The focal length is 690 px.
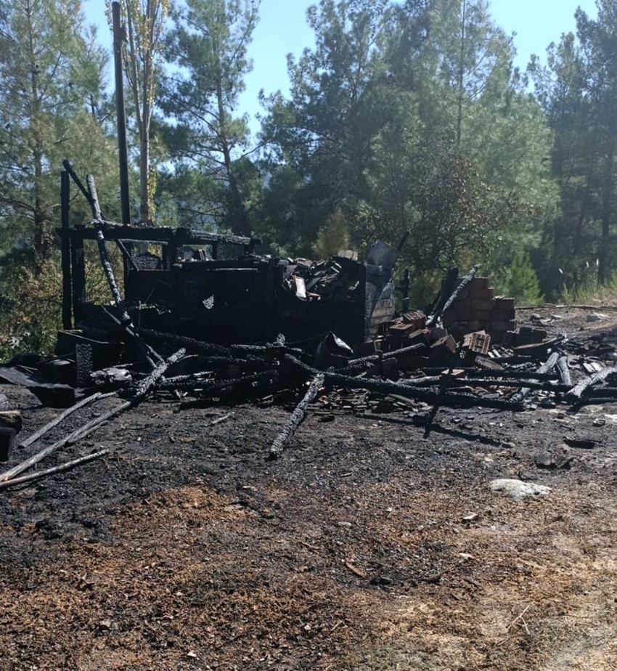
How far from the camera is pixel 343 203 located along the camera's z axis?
26.5 meters

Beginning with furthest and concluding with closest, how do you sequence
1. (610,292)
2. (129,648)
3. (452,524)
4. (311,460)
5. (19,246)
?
(19,246), (610,292), (311,460), (452,524), (129,648)

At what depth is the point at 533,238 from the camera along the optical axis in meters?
24.1

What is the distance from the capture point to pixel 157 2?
2055 cm

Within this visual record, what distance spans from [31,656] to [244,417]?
4.15 m

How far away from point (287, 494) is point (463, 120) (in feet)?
71.5

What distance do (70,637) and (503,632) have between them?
1876 mm

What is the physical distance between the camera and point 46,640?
295 centimetres

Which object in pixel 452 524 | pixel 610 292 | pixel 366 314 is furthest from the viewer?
pixel 610 292

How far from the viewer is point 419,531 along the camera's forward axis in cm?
409

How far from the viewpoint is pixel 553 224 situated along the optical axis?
99.7 ft

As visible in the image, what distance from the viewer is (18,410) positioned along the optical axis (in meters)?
7.21

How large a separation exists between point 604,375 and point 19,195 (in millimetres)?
21837

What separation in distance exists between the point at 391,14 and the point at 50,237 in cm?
1749

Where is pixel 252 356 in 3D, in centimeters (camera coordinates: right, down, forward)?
(-70, 26, 862)

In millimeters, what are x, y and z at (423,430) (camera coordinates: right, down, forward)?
(1080, 889, 6453)

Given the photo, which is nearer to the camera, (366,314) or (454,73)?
(366,314)

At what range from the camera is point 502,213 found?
2139 cm

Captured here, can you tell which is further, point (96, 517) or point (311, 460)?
point (311, 460)

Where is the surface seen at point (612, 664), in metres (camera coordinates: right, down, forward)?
(1.22, 1.32, 2.76)

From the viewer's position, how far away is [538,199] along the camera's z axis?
23.5 metres

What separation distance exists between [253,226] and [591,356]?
20366mm
